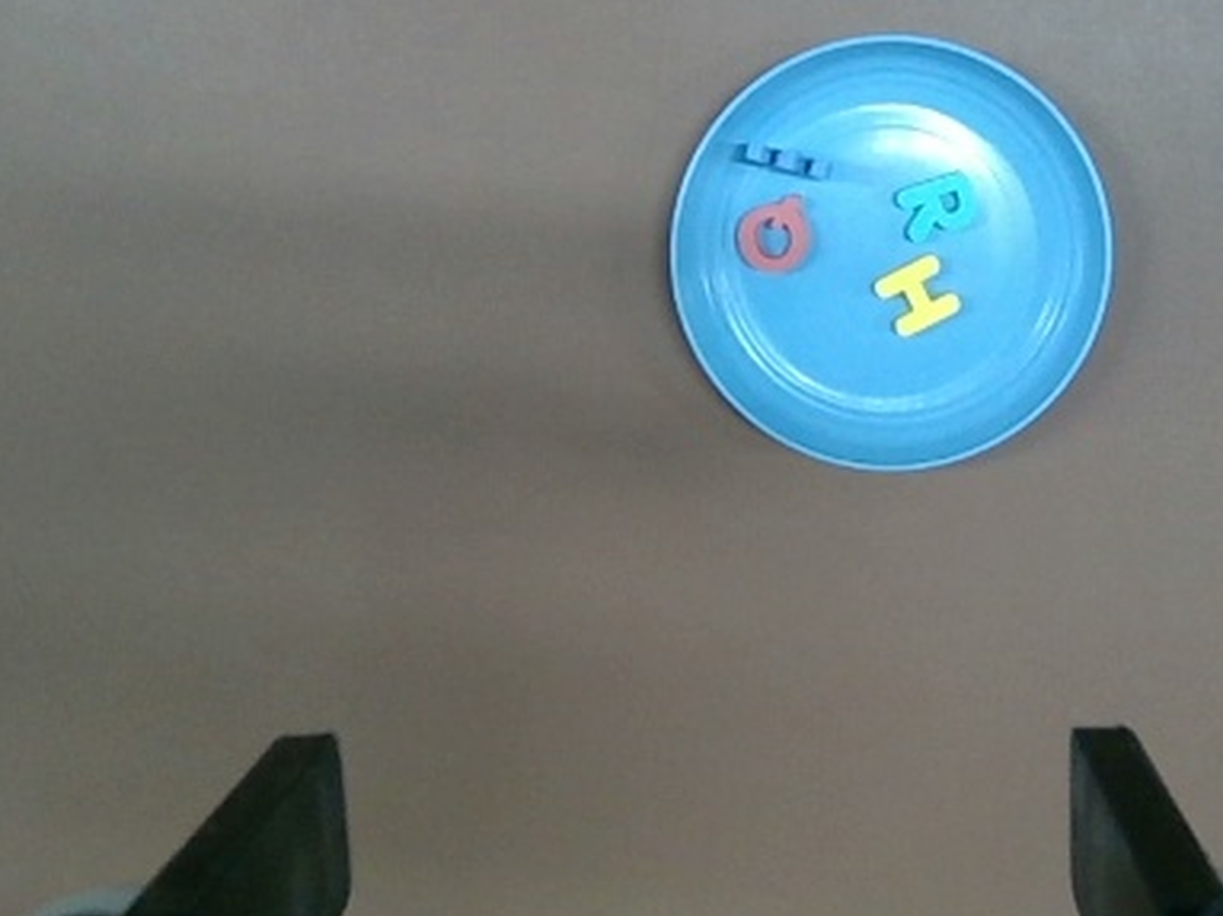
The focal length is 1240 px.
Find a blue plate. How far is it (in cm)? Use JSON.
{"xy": [889, 221], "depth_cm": 56.9}
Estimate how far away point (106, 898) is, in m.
0.670
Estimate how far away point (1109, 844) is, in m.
0.129
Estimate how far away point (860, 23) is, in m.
0.563
